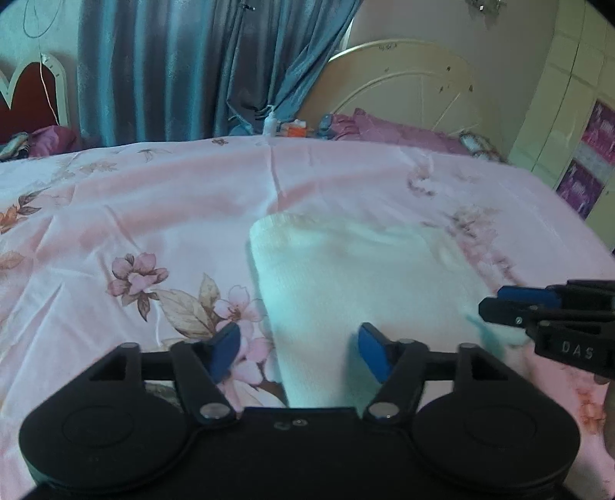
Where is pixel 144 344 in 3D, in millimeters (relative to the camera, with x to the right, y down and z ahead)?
(-104, 55, 164)

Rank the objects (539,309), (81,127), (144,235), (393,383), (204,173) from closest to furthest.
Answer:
(393,383), (539,309), (144,235), (204,173), (81,127)

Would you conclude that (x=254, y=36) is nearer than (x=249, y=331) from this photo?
No

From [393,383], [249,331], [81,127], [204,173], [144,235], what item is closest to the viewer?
[393,383]

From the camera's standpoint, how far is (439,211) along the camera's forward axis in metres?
0.364

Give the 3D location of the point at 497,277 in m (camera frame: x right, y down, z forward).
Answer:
(0.241, 0.020, 0.290)

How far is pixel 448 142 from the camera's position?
5.304ft

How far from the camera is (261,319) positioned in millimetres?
199

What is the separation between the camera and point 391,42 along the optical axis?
119.5 centimetres

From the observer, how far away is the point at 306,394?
148 mm

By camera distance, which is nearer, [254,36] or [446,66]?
[254,36]

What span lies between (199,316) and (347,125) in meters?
1.500

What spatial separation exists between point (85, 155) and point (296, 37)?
4.157ft

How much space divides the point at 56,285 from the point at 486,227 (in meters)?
0.524

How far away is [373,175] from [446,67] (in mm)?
1690

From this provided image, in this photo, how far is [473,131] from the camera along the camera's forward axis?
5.760ft

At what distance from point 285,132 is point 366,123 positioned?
48.3 cm

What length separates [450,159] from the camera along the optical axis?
529 millimetres

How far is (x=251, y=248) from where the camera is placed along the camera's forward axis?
0.236 meters

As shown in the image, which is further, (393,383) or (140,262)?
(140,262)

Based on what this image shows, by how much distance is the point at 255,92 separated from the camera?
49.15 inches

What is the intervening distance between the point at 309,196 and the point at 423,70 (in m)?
1.668

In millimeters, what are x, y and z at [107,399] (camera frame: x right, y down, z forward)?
(-49, 35, 54)
